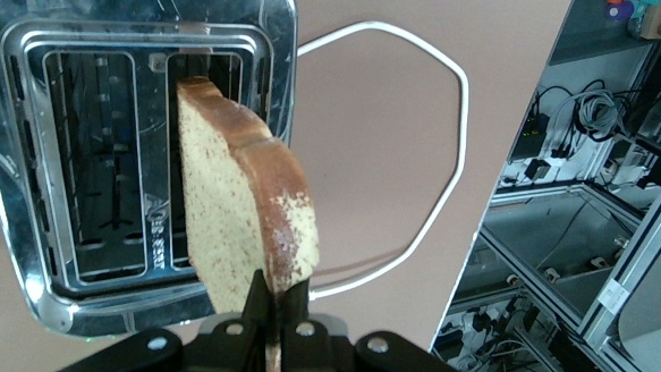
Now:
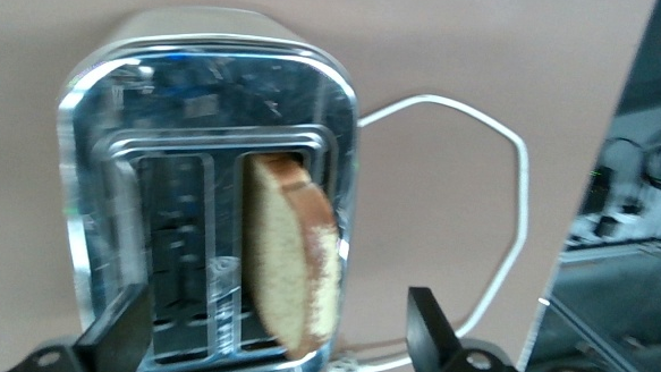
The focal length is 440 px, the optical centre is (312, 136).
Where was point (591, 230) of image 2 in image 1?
[522, 172]
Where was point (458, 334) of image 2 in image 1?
[395, 262]
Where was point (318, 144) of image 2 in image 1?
[252, 48]
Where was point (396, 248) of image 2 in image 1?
[339, 179]
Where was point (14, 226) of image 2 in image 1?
out of view
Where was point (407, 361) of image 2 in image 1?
[349, 287]
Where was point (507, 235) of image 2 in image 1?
[446, 166]
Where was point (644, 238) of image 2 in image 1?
[568, 180]
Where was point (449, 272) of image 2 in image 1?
[390, 202]
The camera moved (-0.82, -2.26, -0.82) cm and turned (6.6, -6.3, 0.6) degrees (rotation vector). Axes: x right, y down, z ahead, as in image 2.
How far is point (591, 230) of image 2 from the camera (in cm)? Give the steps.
Match in image 1: (522, 172)
Lens distortion: small
Corrected for the turn = (522, 172) rotated by (-6.6, 6.3, -0.6) degrees = (590, 225)
Shift in y = 225 - 230 = -5 px, too small to triangulate
Estimated depth: about 162.3 cm
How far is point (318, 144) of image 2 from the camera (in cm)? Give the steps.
Match in image 1: (252, 48)
Lens distortion: small
Corrected for the turn = (252, 48) rotated by (-6.6, 6.3, -0.6) degrees = (301, 101)
Shift in y = 101 - 144 = -43 px
Pixels from centre = 101 - 136 = -35 px
Depth = (focal length * move down - pixels from centre * move ahead) / shift = (440 * (-2.26) - (-35) * (-0.82)) / (-43) = (-994.4 - 28.7) / (-43) = -1023.1 / (-43) = 23.8 cm
